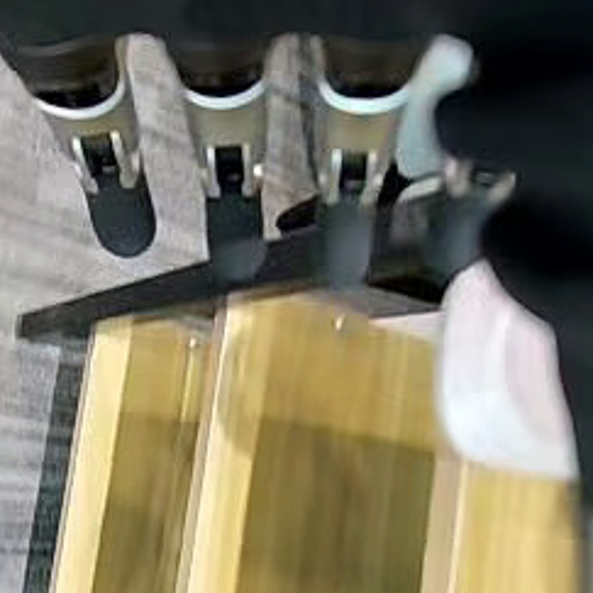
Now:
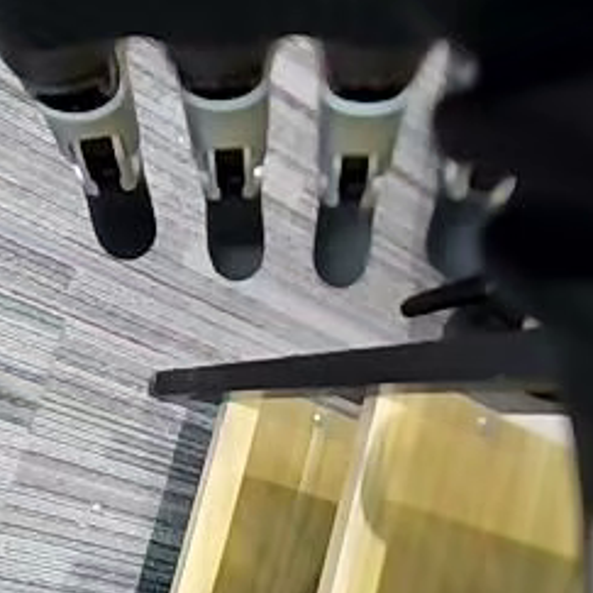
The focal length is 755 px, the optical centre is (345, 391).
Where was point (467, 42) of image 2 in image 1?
on the gripper
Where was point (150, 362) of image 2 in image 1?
[12, 304]
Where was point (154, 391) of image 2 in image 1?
[22, 334]
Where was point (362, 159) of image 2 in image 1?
on the gripper
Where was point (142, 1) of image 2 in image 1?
on the gripper
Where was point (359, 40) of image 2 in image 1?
on the gripper
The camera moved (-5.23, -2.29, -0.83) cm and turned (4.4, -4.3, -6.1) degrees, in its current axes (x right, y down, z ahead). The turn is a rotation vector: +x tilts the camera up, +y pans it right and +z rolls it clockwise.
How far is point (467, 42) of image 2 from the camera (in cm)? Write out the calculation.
Match in image 1: it moves with the camera, so can't triangulate
Estimated depth ≈ 5.6 cm
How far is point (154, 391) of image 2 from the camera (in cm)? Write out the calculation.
Match in image 1: (22, 334)
Lens distortion: small
Without the rotation = (22, 334) rotated by (-4.4, 4.3, 6.1) degrees = (93, 363)
Disparity in x = 93 − 154 = -61 px
Pixels from centre = 93 − 345 = -252 px
Depth = (focal length × move right − pixels from centre × move ahead) ÷ disparity = (755 × (-5.23) − (-252) × (-0.83)) ÷ (-61) = (-3948.65 − 209.16) ÷ (-61) = -4157.81 ÷ (-61) = 68.2 cm
